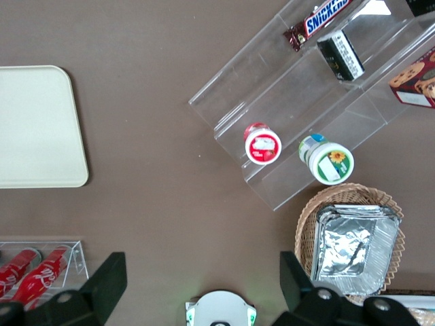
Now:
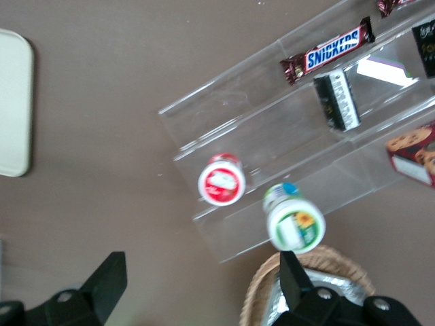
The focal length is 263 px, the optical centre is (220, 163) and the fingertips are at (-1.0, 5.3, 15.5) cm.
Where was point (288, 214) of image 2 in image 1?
[324, 155]
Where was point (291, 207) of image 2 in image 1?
[325, 149]
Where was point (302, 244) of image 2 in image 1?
[340, 175]
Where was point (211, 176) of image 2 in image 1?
[255, 142]
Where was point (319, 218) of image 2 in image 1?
[348, 153]
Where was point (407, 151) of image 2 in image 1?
[408, 84]
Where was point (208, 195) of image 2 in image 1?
[255, 158]
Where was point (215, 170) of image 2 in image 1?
[256, 137]
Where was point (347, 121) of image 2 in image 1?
[354, 71]
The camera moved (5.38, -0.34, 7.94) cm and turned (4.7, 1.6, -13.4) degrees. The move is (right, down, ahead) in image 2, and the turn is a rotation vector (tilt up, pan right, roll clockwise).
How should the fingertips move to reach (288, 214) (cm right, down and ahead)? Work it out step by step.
Same point in image 1: (324, 155)
Lens distortion: small
Without the rotation = (324, 155) rotated by (-4.7, -1.6, 13.4) degrees = (313, 200)
Shift in x = 313 - 288 = 25 px
Pixels from centre = 313 - 220 = 93 px
Depth = (focal length * move right - pixels from centre * move ahead) / shift = (263 * 5.38 - 93 * 7.94) / 25 = (1414.94 - 738.42) / 25 = 676.52 / 25 = 27.1 cm
Right of the camera = (x - centre x) * depth / focal length = (288 - 220) * 27.1 / 263 = 7.0 cm
Down from the camera = (y - centre y) * depth / focal length = (214 - 163) * 27.1 / 263 = 5.3 cm
Offset = (right, down, depth) - fingertips = (7.0, 5.3, 27.1) - (-1.0, 5.3, 15.5) = (8.0, 0.0, 11.6) cm
Would the fingertips close on that exact spot? no
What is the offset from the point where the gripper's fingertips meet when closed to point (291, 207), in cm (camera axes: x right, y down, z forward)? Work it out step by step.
Same point in image 1: (325, 149)
Lens distortion: small
Without the rotation = (325, 149) rotated by (-4.7, -1.6, 13.4) degrees = (315, 194)
Shift in x = 315 - 291 = 24 px
Pixels from centre = 315 - 220 = 95 px
Depth = (focal length * move right - pixels from centre * move ahead) / shift = (263 * 5.38 - 95 * 7.94) / 24 = (1414.94 - 754.3) / 24 = 660.64 / 24 = 27.5 cm
Right of the camera = (x - centre x) * depth / focal length = (291 - 220) * 27.5 / 263 = 7.4 cm
Down from the camera = (y - centre y) * depth / focal length = (207 - 163) * 27.5 / 263 = 4.6 cm
Offset = (right, down, depth) - fingertips = (7.4, 4.6, 27.5) - (-1.0, 5.3, 15.5) = (8.4, -0.7, 12.0) cm
Would the fingertips close on that exact spot? no
